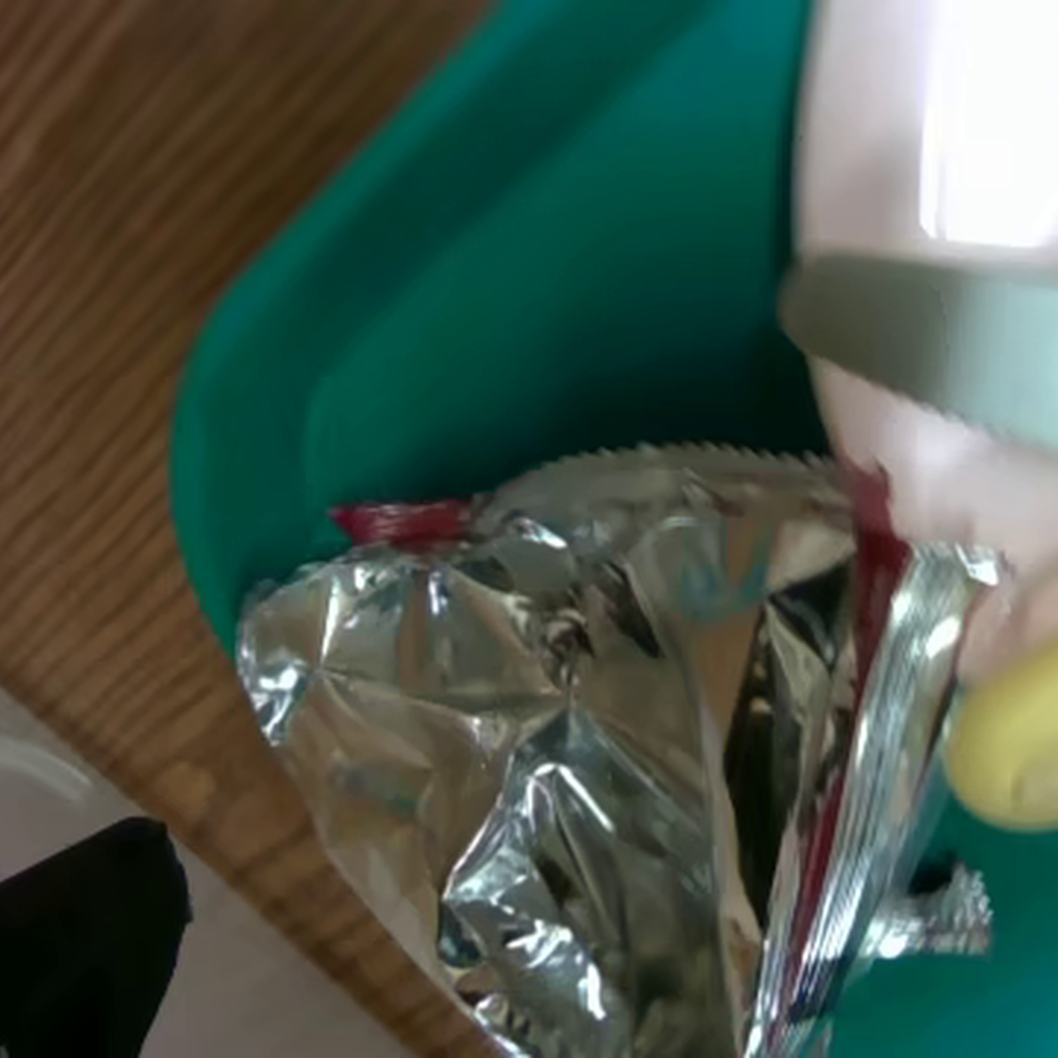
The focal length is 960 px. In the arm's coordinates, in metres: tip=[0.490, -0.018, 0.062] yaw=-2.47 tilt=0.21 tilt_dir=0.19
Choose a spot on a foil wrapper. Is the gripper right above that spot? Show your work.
Foil wrapper: at (598, 689)
Where the gripper would land: (671, 724)
Error right in the picture ≈ -0.010 m
Error up in the picture ≈ 0.002 m
Picture right, in the arm's axes = (cos(yaw), sin(yaw)) = (cos(-2.47), sin(-2.47)) = (-0.783, -0.622)
Picture up, in the arm's axes = (-sin(yaw), cos(yaw)) = (0.622, -0.783)
Move = error right · picture right + error up · picture up = -0.010 · (-0.783, -0.622) + 0.002 · (0.622, -0.783) = (0.009, 0.005) m
Target = tip + move = (0.490, -0.018) + (0.009, 0.005) = (0.499, -0.013) m
Distance to move = √(0.009² + 0.005²) = 0.010 m
Lined up (within 0.02 m)? 0.010 < 0.02, so yes
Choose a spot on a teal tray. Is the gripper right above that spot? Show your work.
Teal tray: at (495, 318)
Where the gripper would land: (671, 724)
Error right in the picture ≈ -0.032 m
Error up in the picture ≈ 0.045 m
Picture right, in the arm's axes = (cos(yaw), sin(yaw)) = (cos(-2.47), sin(-2.47)) = (-0.783, -0.622)
Picture up, in the arm's axes = (-sin(yaw), cos(yaw)) = (0.622, -0.783)
Move = error right · picture right + error up · picture up = -0.032 · (-0.783, -0.622) + 0.045 · (0.622, -0.783) = (0.053, -0.015) m
Target = tip + move = (0.490, -0.018) + (0.053, -0.015) = (0.543, -0.033) m
Distance to move = √(0.053² + (-0.015)²) = 0.055 m
Lined up (within 0.02 m)? 0.055 ≥ 0.02, so no
